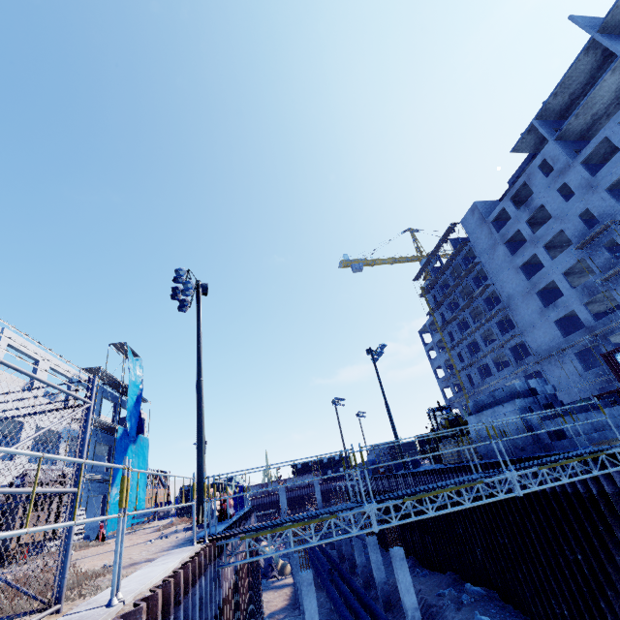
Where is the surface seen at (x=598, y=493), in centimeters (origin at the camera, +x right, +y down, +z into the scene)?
(941, 599, 1012)

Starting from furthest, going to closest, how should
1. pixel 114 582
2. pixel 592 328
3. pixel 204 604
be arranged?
1. pixel 592 328
2. pixel 204 604
3. pixel 114 582

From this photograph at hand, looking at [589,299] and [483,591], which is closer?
[483,591]

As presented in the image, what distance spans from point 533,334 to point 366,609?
35.6 m

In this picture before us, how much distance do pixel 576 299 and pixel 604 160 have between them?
14.9 metres

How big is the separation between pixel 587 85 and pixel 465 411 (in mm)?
46975

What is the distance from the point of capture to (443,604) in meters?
16.3

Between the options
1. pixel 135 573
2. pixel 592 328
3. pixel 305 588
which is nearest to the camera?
pixel 135 573

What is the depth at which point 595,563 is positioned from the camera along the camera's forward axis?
34.3 ft

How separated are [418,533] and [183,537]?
21.0m

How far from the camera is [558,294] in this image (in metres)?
39.1

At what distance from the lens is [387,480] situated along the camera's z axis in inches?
1121

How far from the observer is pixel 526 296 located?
39.5 metres

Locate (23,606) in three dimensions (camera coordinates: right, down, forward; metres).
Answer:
(-3.62, 3.75, 3.92)

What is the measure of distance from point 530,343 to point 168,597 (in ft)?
153

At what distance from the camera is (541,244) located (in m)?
36.8

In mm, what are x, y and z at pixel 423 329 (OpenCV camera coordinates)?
(24280, 4236, 66125)

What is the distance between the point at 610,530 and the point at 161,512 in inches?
1646

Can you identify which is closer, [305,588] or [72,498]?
[72,498]

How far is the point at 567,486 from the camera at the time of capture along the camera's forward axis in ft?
36.6

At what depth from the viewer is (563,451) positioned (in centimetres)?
1145

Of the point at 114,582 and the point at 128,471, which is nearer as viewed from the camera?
the point at 114,582

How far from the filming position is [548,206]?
35344 mm
